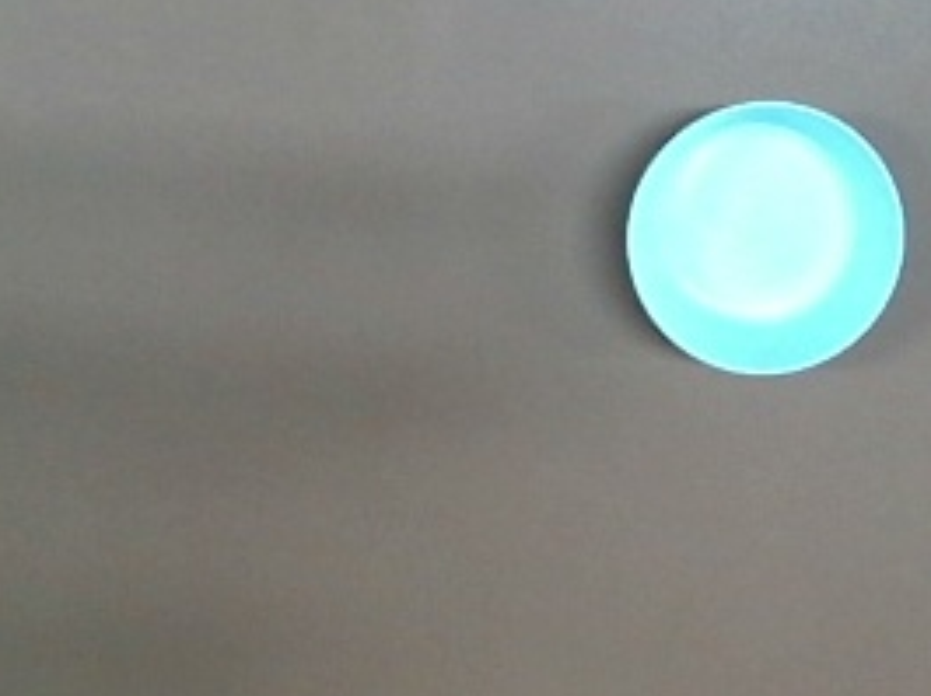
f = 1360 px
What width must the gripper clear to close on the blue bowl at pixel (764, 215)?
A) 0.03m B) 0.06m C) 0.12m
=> C
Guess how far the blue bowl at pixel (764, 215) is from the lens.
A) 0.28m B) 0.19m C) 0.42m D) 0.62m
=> D
